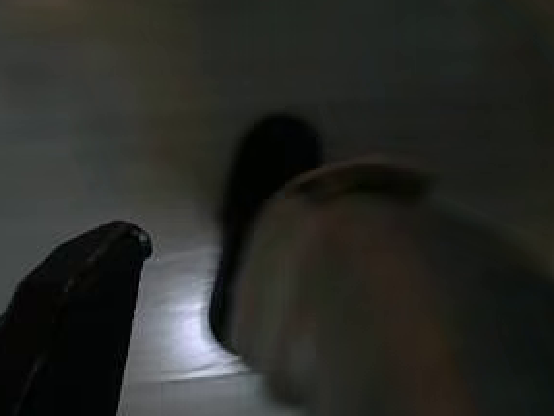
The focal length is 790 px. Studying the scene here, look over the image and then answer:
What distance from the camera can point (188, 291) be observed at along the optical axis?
0.626m

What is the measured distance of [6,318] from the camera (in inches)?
3.42

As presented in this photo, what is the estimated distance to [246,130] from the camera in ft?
2.050

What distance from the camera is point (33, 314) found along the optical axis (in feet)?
0.277

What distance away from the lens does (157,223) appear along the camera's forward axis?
62.2cm

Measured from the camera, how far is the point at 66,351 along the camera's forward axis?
0.083 m

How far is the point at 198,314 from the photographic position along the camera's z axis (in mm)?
628

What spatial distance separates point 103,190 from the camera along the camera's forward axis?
62.2 cm
